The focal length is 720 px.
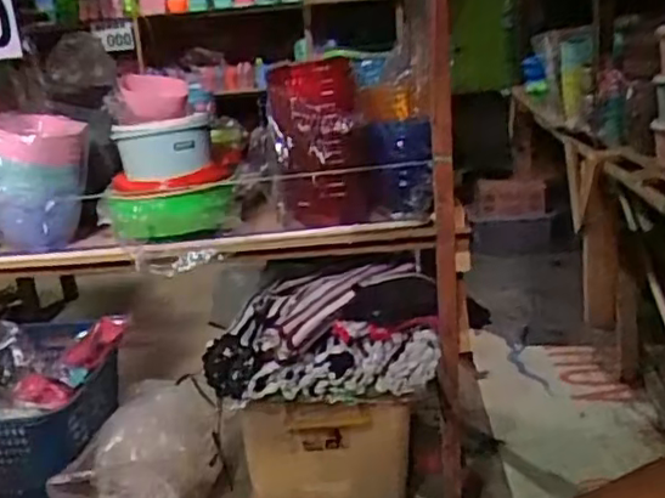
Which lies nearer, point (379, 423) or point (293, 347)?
point (293, 347)

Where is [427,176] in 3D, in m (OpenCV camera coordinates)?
(0.168, -0.129, 1.295)

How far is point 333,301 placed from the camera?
1.38 meters

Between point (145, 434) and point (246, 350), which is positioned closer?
point (246, 350)

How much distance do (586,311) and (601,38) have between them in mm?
849

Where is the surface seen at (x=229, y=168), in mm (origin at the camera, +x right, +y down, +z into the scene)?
(-189, -148, 1306)

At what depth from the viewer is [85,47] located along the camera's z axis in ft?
5.26

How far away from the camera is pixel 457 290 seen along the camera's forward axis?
1355 mm

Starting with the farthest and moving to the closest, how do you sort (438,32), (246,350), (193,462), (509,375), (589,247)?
(589,247)
(509,375)
(193,462)
(246,350)
(438,32)

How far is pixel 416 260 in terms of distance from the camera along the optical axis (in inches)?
58.58

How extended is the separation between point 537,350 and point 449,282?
976 mm

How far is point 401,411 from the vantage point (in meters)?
1.45

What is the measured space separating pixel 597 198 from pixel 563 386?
61.2 cm

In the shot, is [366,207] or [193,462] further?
[193,462]

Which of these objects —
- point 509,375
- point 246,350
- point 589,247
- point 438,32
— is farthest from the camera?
point 589,247

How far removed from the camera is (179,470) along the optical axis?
148.1 cm

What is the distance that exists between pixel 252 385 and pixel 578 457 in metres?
0.84

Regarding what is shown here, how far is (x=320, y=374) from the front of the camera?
1.34 metres

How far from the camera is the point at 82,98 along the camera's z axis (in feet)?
5.54

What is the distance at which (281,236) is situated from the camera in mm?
1313

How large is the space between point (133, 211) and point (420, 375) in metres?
0.61

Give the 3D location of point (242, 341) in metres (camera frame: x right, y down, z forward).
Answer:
(-0.170, 0.175, 1.350)

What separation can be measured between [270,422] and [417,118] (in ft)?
2.14
